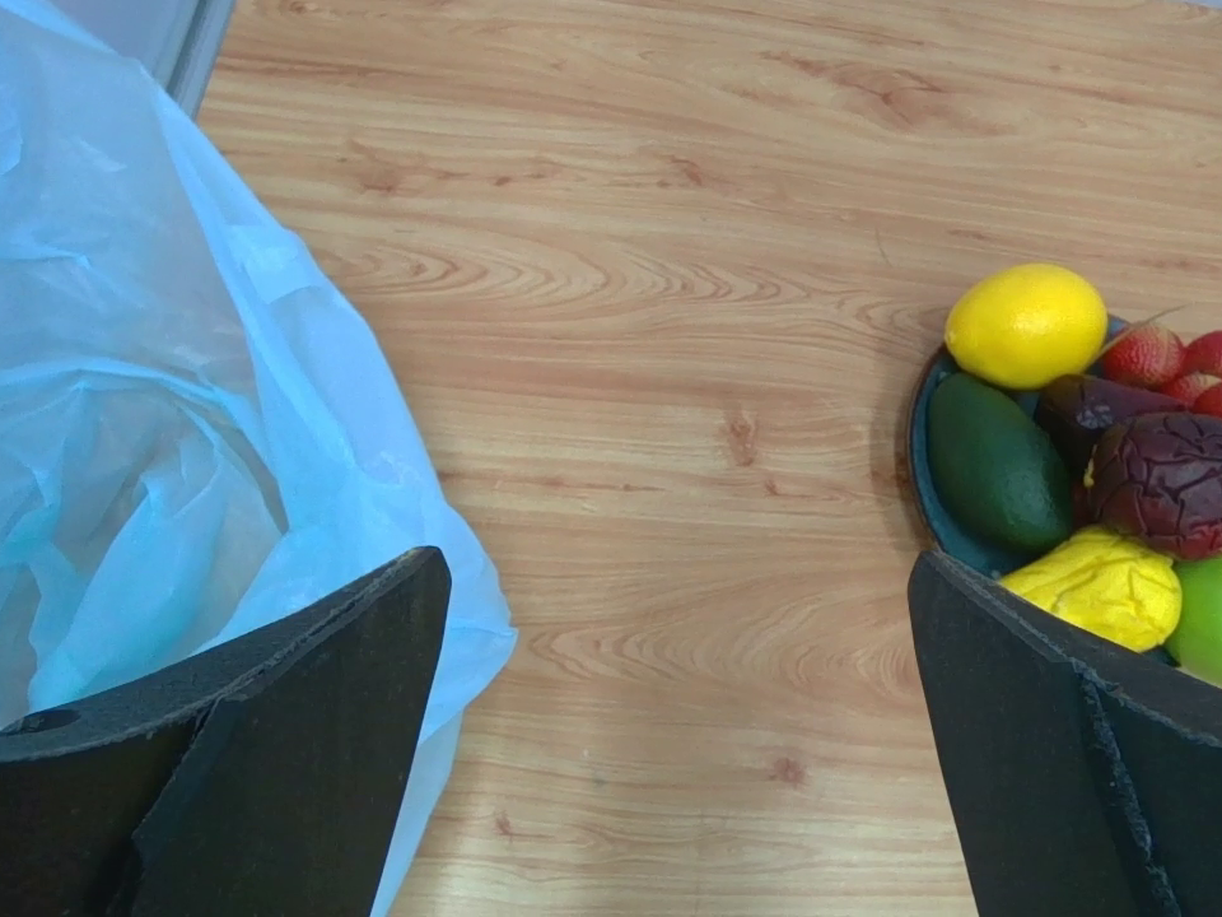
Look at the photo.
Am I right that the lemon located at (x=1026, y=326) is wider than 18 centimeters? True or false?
False
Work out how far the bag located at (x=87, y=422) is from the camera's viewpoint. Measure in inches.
14.1 inches
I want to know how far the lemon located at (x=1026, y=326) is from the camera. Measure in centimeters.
40.8 centimeters
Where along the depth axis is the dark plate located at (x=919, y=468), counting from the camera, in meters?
0.428 meters
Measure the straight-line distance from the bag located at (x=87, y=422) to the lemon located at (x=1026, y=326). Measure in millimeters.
436 millimeters
